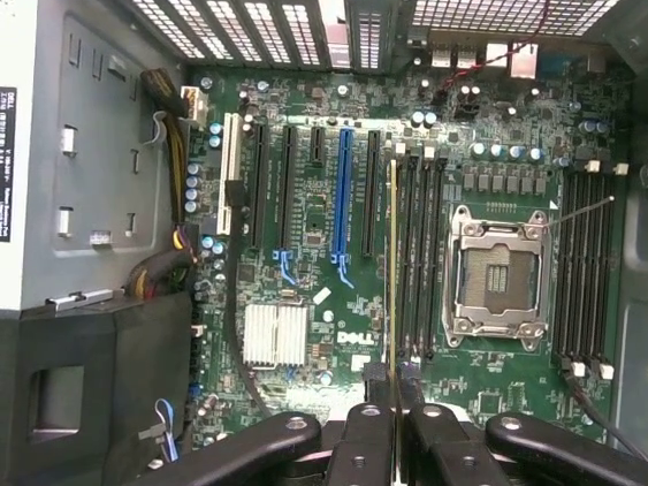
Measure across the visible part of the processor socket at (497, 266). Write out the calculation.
Actual span ≈ 8.2 cm
Edges: (494, 336), (499, 222)
Span in the image = √((499 − 494)² + (336 − 222)²) = 114 px
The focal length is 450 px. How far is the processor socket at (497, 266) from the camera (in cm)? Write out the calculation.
Depth = focal length × actual span ÷ span in the image = 450 × 8.2 ÷ 114 = 32.4 cm
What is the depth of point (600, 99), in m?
0.331
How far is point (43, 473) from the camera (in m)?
0.196
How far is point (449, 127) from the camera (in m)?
0.330
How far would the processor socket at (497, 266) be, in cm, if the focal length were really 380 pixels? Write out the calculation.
Depth = focal length × actual span ÷ span in the image = 380 × 8.2 ÷ 114 = 27.3 cm
